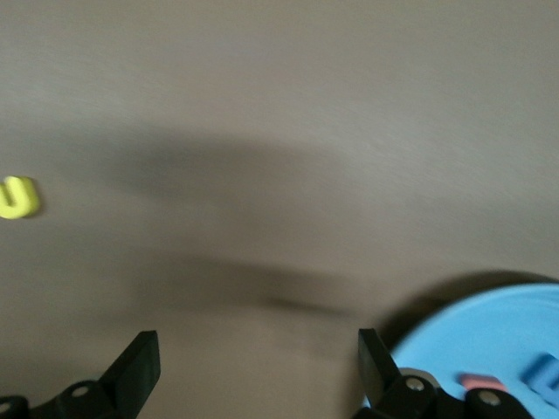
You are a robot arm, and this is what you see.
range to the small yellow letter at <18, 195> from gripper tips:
17 cm.
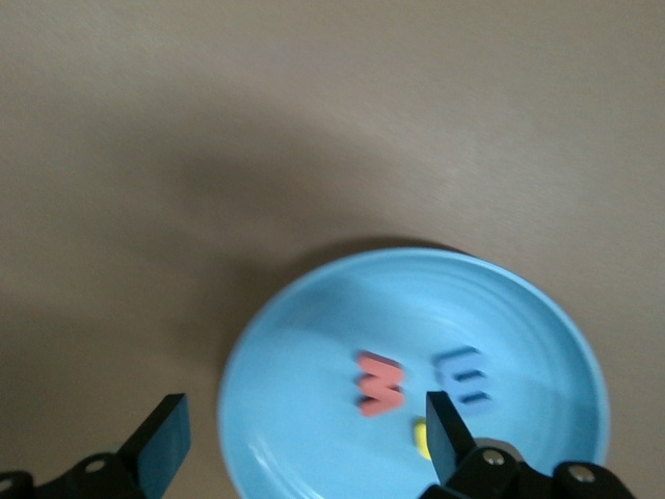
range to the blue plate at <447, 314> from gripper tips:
9 cm.
